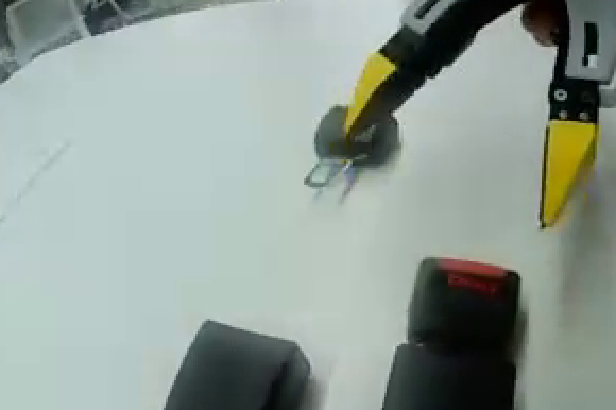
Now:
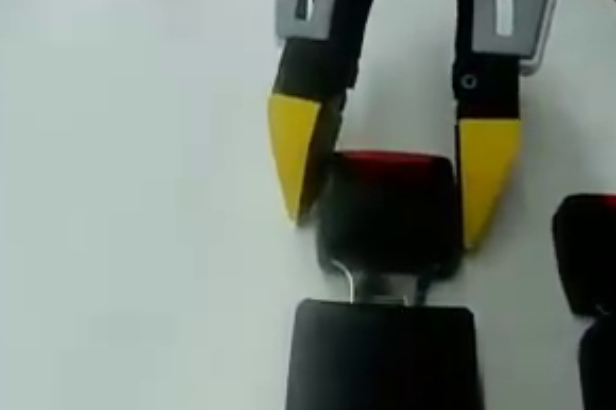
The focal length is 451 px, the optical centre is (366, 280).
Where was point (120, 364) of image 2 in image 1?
[116, 338]
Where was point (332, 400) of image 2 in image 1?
[197, 364]
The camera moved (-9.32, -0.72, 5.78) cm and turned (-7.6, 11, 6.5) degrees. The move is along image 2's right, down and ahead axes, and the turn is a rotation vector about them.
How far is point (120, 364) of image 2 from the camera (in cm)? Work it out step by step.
Same point in image 1: (116, 338)
Lens distortion: too large to triangulate
Estimated depth: about 14.4 cm
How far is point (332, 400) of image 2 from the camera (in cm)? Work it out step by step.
Same point in image 1: (197, 364)
Lens distortion: too large to triangulate
Estimated depth: about 10.9 cm
